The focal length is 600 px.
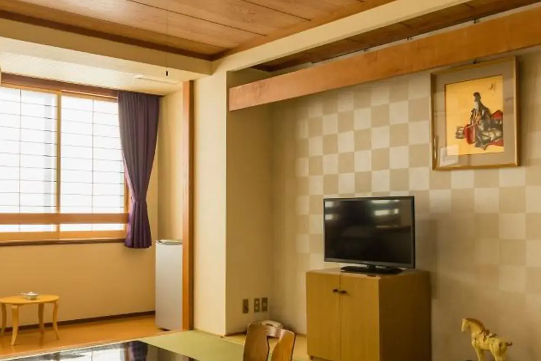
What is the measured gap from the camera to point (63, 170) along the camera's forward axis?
6.48m

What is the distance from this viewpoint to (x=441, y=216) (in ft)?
15.1

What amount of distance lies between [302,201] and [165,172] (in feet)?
7.11

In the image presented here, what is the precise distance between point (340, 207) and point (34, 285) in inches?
133

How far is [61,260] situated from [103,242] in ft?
1.72

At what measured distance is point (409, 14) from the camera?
13.5 ft

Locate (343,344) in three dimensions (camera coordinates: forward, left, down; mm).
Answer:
(4386, -531, 1222)

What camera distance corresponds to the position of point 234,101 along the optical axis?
5560mm

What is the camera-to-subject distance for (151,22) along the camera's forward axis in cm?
467

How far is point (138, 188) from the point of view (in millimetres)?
6833

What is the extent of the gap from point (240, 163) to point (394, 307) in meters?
2.17

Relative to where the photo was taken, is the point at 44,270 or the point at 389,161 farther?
the point at 44,270

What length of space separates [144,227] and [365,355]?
11.4 feet

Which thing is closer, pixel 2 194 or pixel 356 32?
pixel 356 32

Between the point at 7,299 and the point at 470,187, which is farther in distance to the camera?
the point at 7,299

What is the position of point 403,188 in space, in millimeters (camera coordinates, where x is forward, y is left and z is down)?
(4881, -1059, 82)

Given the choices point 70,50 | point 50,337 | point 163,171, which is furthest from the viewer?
point 163,171

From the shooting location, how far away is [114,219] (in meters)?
6.80

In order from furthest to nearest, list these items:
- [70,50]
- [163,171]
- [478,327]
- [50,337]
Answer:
1. [163,171]
2. [50,337]
3. [70,50]
4. [478,327]

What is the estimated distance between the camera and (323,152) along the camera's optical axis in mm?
5594

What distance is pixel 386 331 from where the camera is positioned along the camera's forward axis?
13.7 feet

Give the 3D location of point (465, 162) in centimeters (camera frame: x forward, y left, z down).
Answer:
(446, -140, -12)

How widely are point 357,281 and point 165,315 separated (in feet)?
8.48
